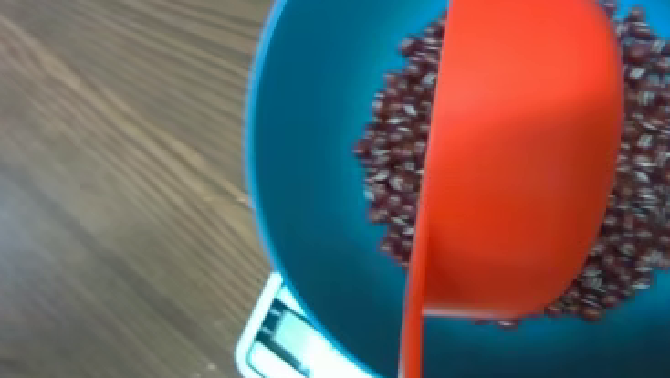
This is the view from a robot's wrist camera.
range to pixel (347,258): 8.2 inches
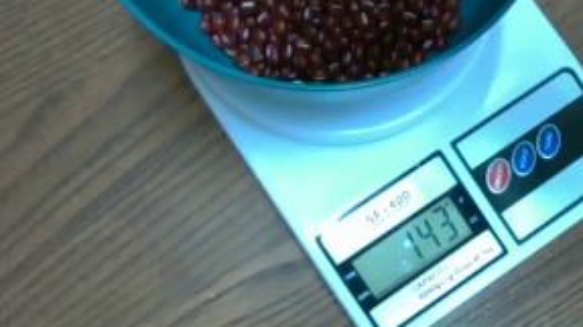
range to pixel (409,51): 10.7 inches
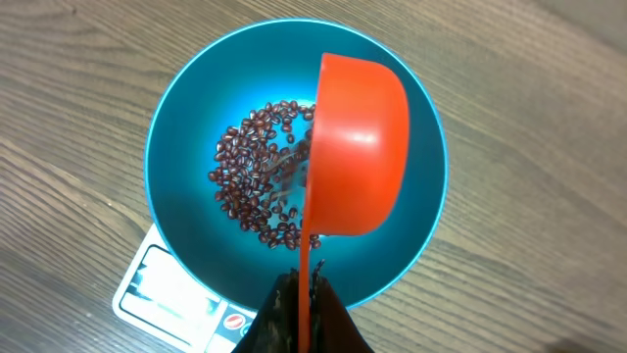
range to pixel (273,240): 8.9 inches
